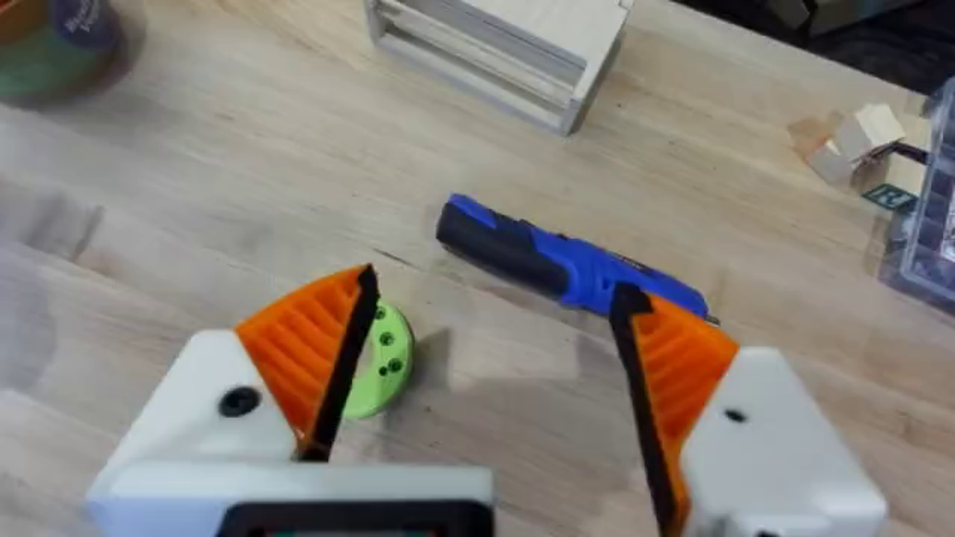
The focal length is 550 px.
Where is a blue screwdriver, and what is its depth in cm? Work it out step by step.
Location: (575, 266)
Opposite edges: (561, 304), (587, 241)
Size in the image = sqrt((587 - 561)^2 + (304 - 241)^2) = 68 px
True size ≈ 4.7 cm
Distance from the camera = focal length * true size / size in the image = 550 * 4.7 / 68 = 38.0 cm
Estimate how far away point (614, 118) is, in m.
0.456
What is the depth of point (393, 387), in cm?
36.4
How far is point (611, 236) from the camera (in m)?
0.428
